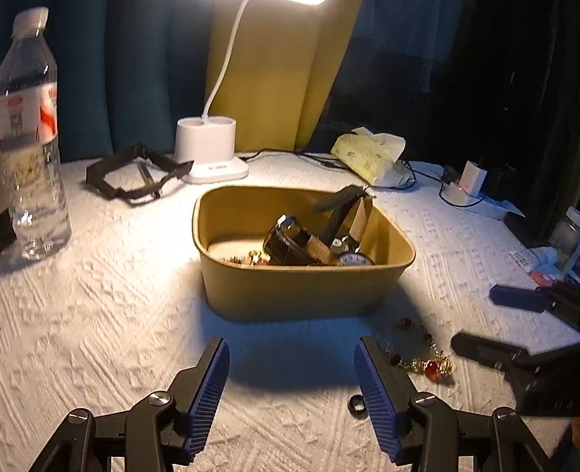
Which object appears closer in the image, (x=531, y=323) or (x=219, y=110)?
(x=531, y=323)

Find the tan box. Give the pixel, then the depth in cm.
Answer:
(302,288), 17.9 cm

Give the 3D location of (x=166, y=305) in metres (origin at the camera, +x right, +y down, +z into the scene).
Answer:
(-0.090, 0.049, 0.193)

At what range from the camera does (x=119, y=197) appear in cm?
31.0

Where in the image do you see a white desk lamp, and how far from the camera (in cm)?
(210, 146), 39.5 cm

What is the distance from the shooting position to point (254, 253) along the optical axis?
24.5 cm

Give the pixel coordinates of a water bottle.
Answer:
[29,146]

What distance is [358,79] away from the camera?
21.07 inches

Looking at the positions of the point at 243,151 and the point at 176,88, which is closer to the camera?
the point at 176,88

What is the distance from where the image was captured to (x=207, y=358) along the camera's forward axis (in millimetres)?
98

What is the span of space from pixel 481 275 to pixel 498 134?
0.798 meters

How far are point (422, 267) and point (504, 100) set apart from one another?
36.14 inches

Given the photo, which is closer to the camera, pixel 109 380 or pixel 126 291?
pixel 109 380

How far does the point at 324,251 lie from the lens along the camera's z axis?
9.72 inches

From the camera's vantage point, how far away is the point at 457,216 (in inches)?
17.37

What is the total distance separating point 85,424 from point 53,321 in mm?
149

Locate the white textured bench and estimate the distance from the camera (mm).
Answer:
(59, 336), 145 mm

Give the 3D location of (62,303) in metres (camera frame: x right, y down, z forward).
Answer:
(-0.174, 0.046, 0.167)

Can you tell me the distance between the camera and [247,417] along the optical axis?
137 millimetres

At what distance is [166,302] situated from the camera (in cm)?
19.5

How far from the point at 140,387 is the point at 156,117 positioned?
0.408m
